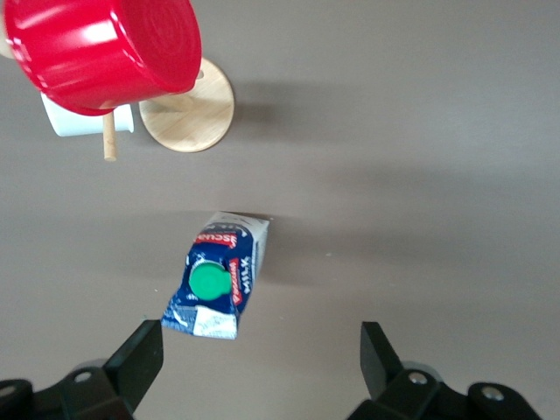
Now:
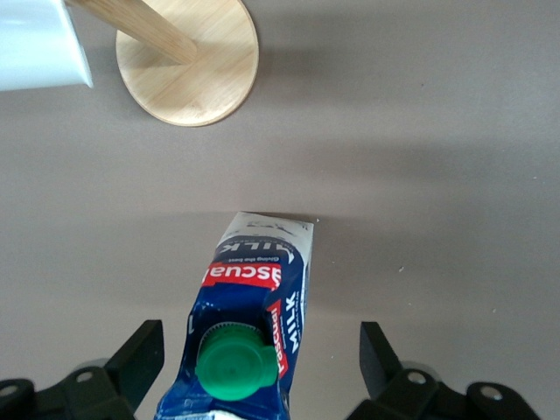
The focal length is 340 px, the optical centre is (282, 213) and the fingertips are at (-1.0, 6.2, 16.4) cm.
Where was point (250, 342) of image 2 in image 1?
[217, 269]
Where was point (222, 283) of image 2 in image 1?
[204, 242]
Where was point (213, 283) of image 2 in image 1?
[199, 241]
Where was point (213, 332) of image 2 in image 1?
[199, 264]
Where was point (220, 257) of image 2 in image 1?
[204, 231]
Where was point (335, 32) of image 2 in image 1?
[285, 96]
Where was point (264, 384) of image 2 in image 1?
[224, 291]
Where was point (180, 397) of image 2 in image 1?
[180, 298]
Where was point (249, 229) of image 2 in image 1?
[222, 219]
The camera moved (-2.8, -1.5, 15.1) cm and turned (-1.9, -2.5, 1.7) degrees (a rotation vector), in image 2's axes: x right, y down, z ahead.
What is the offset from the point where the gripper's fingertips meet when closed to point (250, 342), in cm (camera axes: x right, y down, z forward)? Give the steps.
Same point in image 1: (217, 269)
Lens distortion: small
Corrected for the turn = (217, 269) rotated by (1.9, 2.5, -1.7) degrees = (234, 259)
Parallax in y = 259 - 342 = -83 px
Pixels from centre = 259 - 213 = 46 px
Depth = (focal length × move down - pixels from centre × move ahead) / parallax = (340 × (-1.5) - 46 × 15.1) / (-83) = (-510 - 694.6) / (-83) = -1204.6 / (-83) = 14.5 cm
Right of the camera = (x - centre x) × depth / focal length = (250 - 282) × 14.5 / 340 = -1.4 cm
Down from the camera = (y - centre y) × depth / focal length = (342 - 213) × 14.5 / 340 = 5.5 cm
From the fingertips = (right, down, depth) - fingertips = (-1.4, 5.5, 14.5) - (-1.0, 6.2, 16.4) = (-0.4, -0.7, -1.9) cm
Would closing now pinch that exact spot? yes
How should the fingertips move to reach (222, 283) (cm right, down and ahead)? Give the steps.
Same point in image 1: (204, 242)
Lens distortion: small
Corrected for the turn = (204, 242) rotated by (1.9, 2.5, -1.7) degrees = (220, 233)
Parallax in y = 233 - 283 = -50 px
Pixels from centre = 233 - 213 = 20 px
Depth = (focal length × move down - pixels from centre × move ahead) / parallax = (340 × (-1.5) - 20 × 15.1) / (-50) = (-510 - 302) / (-50) = -812 / (-50) = 16.2 cm
Right of the camera = (x - centre x) × depth / focal length = (222 - 282) × 16.2 / 340 = -2.9 cm
Down from the camera = (y - centre y) × depth / focal length = (283 - 213) × 16.2 / 340 = 3.3 cm
From the fingertips = (right, down, depth) - fingertips = (-2.9, 3.3, 16.2) - (-1.0, 6.2, 16.4) = (-1.9, -2.9, -0.2) cm
Would closing now pinch that exact spot? no
